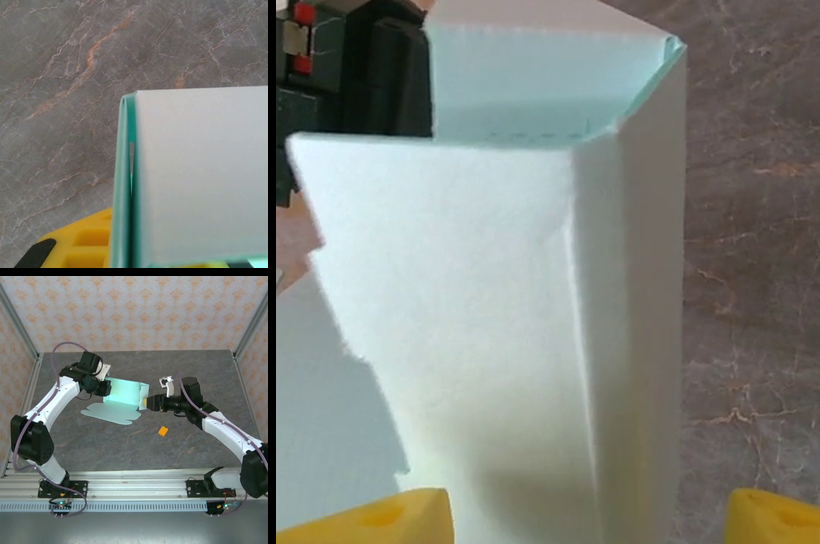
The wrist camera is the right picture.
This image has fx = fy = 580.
(1) the camera and the sleeve near (x=495, y=320) more than 12 centimeters apart?
Options: No | Yes
Solution: No
(2) Work out how far the surface at (x=718, y=54) is from the camera's viewpoint.
Options: 69.1 centimeters | 47.6 centimeters | 32.7 centimeters
Solution: 47.6 centimeters
(3) Need the farther of the surface at (x=733, y=484) and the surface at (x=501, y=486) from the camera.
Options: the surface at (x=501, y=486) | the surface at (x=733, y=484)
Solution: the surface at (x=733, y=484)
(4) The surface at (x=412, y=510) closer than the surface at (x=723, y=20)?
Options: No | Yes
Solution: Yes
(5) From where this photo was taken, how far away is the surface at (x=363, y=168)?
Options: 4.7 centimeters | 7.8 centimeters
Solution: 7.8 centimeters
(6) Distance from camera to the surface at (x=534, y=192): does it exceed 4 centimeters?
Options: Yes | No
Solution: Yes
